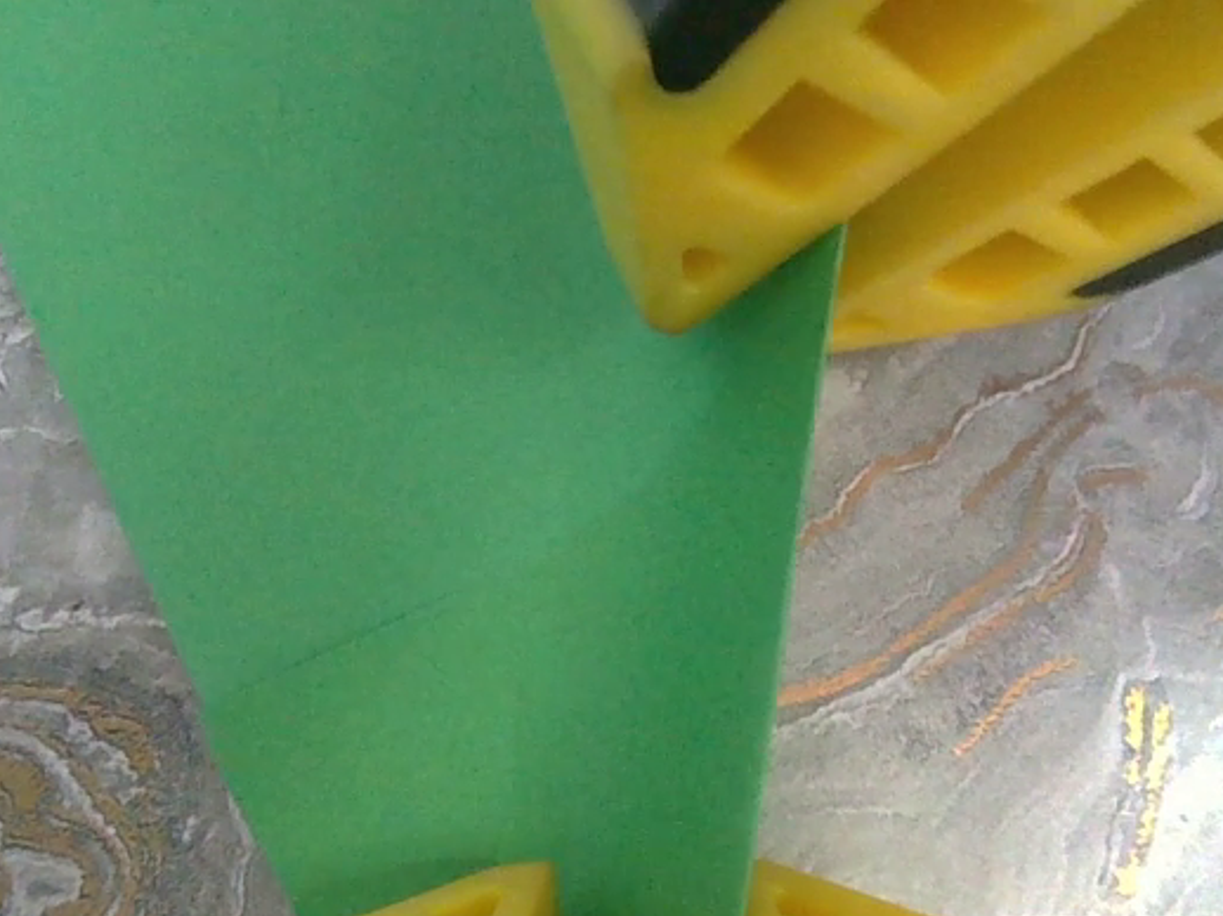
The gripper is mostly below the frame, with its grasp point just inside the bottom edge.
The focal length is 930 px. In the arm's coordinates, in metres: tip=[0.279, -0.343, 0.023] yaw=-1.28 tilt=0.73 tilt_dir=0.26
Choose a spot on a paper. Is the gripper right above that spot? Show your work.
Paper: pixel (492, 470)
Spot straight below the gripper: (631, 914)
Error right in the image: about -0.015 m
Error up in the image: about 0.046 m
Image right, in the arm's axes = (cos(yaw), sin(yaw)) = (cos(-1.28), sin(-1.28)) = (0.287, -0.958)
Image up, in the arm's axes = (-sin(yaw), cos(yaw)) = (0.958, 0.287)
Move = error right * image right + error up * image up = -0.015 * (0.287, -0.958) + 0.046 * (0.958, 0.287) = (0.040, 0.028) m
Target = tip + move = (0.279, -0.343) + (0.040, 0.028) = (0.319, -0.315) m
Length of the move = sqrt(0.040^2 + 0.028^2) = 0.049 m
Lined up (within 0.02 m)? 0.049 >= 0.02, so no
